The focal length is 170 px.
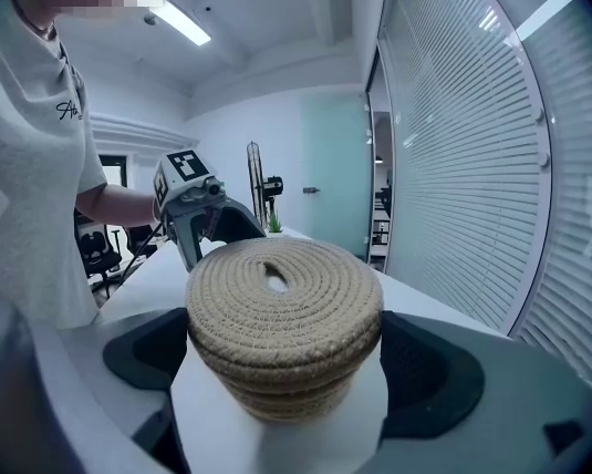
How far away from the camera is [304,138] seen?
1994 mm

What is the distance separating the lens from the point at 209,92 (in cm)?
212.0

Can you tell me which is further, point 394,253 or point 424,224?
point 394,253

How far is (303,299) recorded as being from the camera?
0.103m

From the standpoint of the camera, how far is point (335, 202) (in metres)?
2.138

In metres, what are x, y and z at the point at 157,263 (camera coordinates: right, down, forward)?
(-0.423, 0.084, 0.417)

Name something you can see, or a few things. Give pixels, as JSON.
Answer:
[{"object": "round rope box", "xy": [286, 394]}]

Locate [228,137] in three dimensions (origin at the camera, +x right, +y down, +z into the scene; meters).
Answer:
(-1.025, -1.536, 2.228)

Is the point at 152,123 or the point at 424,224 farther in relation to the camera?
the point at 152,123

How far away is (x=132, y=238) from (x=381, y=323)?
8.583 ft

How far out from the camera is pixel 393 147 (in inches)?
42.96

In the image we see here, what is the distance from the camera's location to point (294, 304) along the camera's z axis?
10.1cm

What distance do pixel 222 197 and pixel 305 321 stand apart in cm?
24.2

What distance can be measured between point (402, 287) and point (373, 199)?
1951mm

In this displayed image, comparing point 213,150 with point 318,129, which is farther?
point 213,150

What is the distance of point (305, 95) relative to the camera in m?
1.838

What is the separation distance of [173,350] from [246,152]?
8.513 ft

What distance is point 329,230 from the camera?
2271 mm
